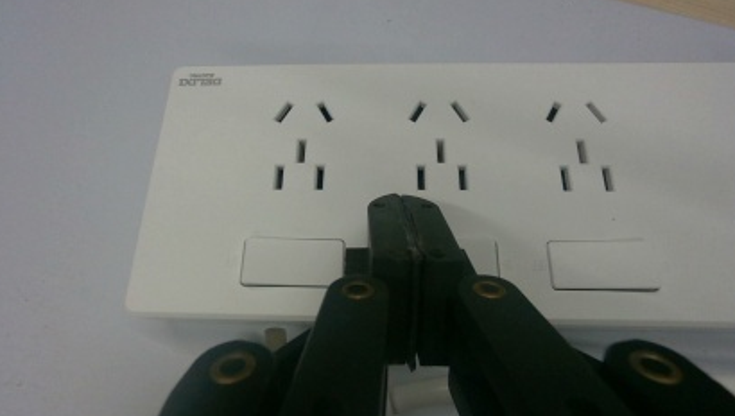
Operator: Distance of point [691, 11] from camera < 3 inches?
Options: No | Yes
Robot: No
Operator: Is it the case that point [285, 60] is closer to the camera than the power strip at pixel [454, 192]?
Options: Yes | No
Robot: No
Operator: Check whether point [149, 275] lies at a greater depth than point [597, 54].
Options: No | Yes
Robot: No
